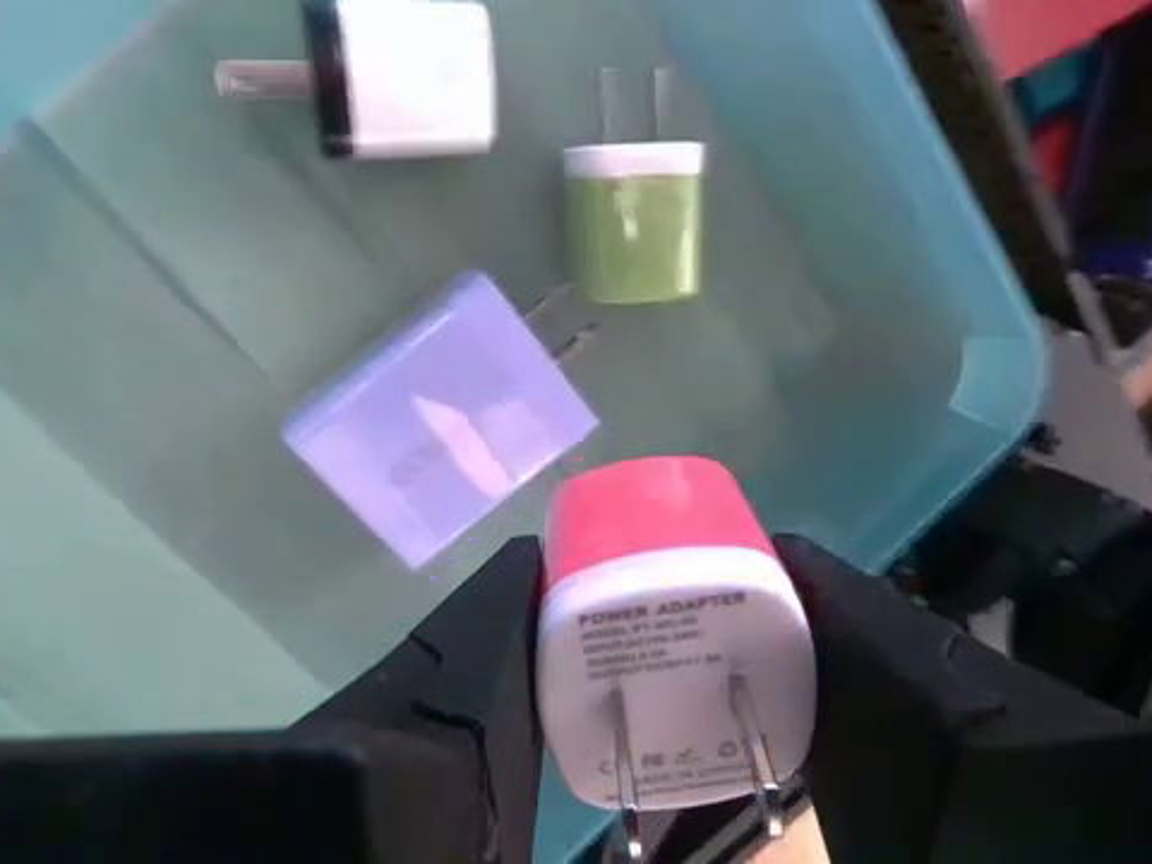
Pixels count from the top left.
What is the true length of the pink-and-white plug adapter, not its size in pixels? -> 4 cm.
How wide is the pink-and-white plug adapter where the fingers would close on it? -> 3 cm.
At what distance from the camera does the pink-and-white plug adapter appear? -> 8 cm.
